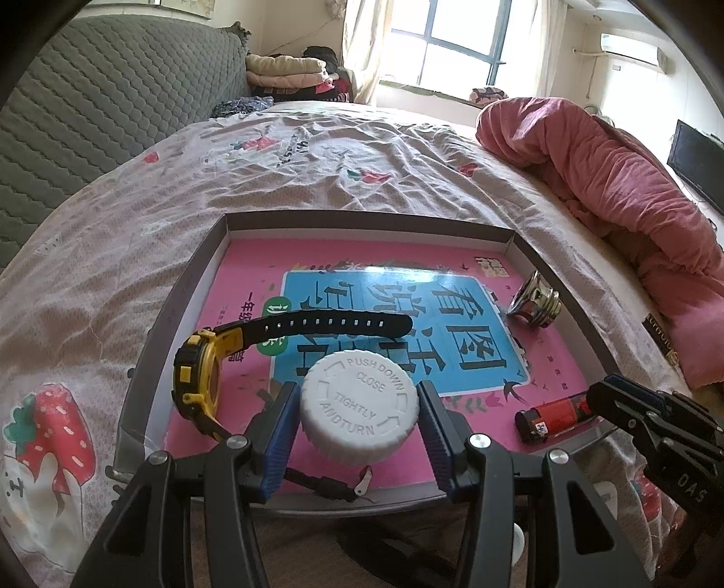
From the viewpoint, the shallow grey tray seen at (362, 223) is farther than the white screw cap seen at (360, 407) by approximately 145 mm.
From the viewpoint, the surface at (234, 158) is farther than the surface at (481, 225) by approximately 142 mm.
From the viewpoint, the surface at (537, 203) is farther than the shiny metal fitting seen at (534, 303) by approximately 314 mm.
From the viewpoint, the surface at (577, 237) is farther than the surface at (304, 435) by approximately 292 mm.
